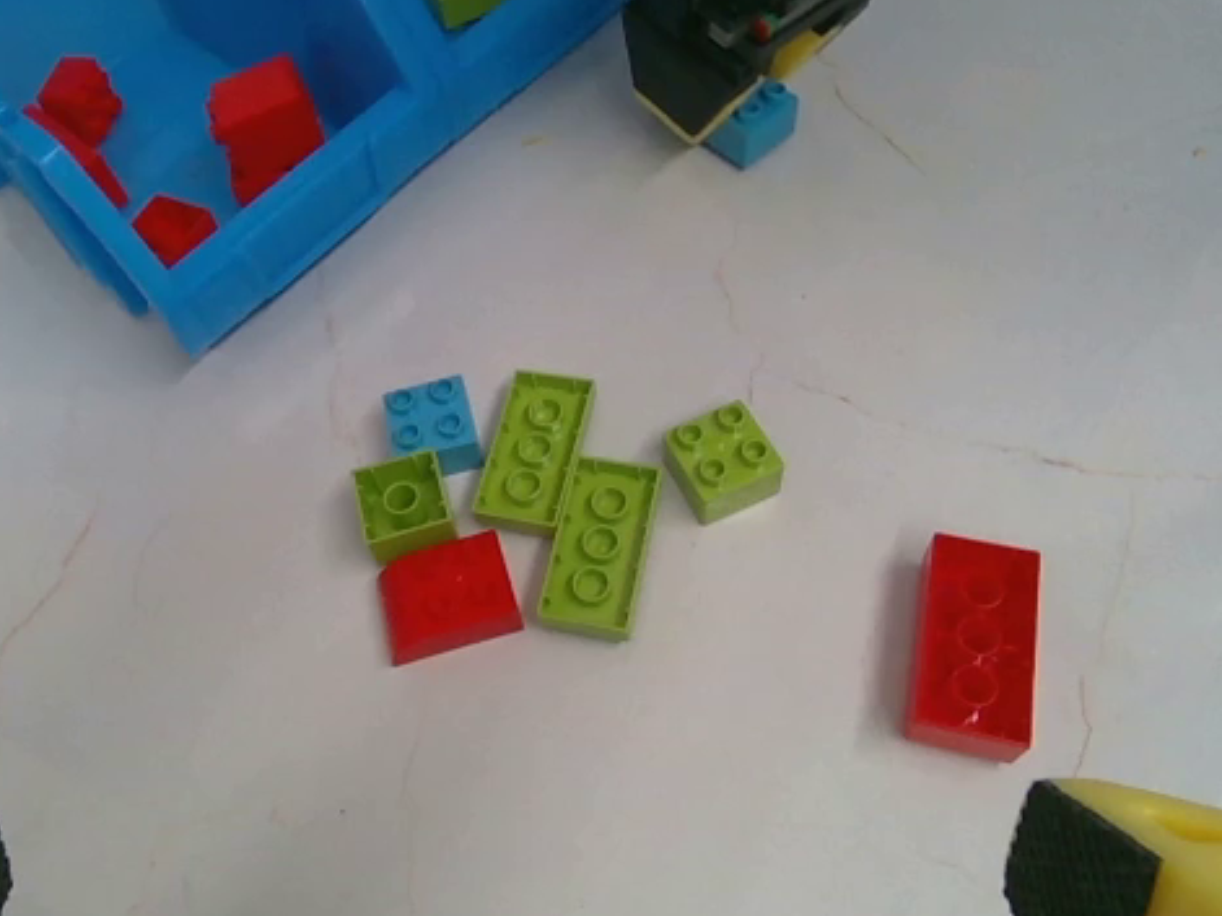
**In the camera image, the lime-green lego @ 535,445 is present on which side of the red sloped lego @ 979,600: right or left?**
left

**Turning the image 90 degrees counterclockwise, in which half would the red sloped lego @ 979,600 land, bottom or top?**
top

